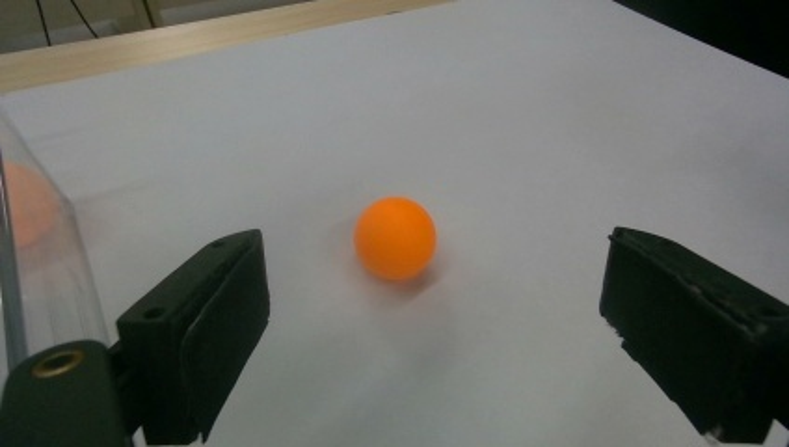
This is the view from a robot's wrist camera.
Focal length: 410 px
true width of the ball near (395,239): 0.038 m.
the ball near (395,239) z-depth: 0.182 m.
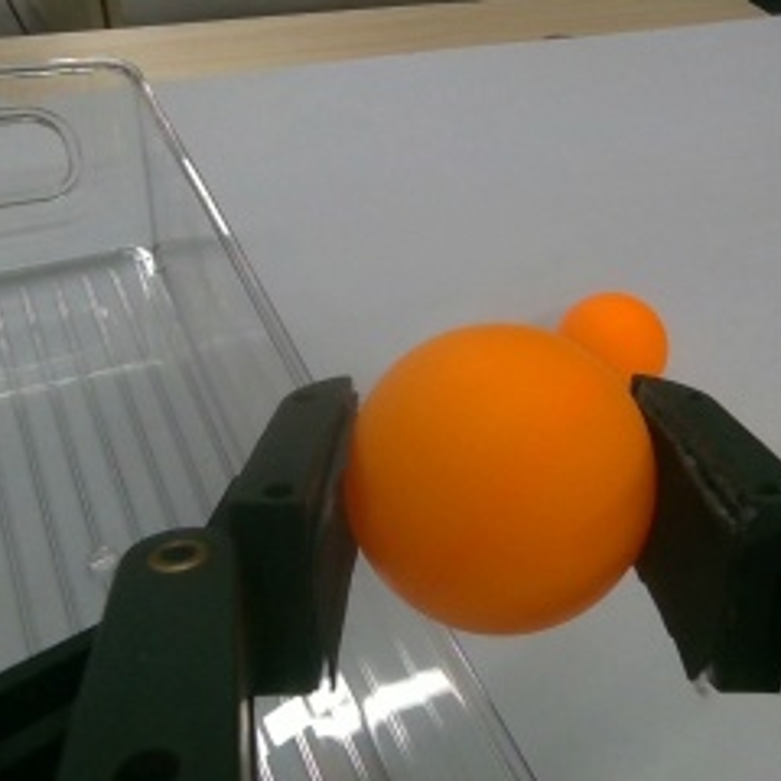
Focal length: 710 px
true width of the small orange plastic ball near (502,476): 0.032 m.
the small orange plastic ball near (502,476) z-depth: 0.070 m.
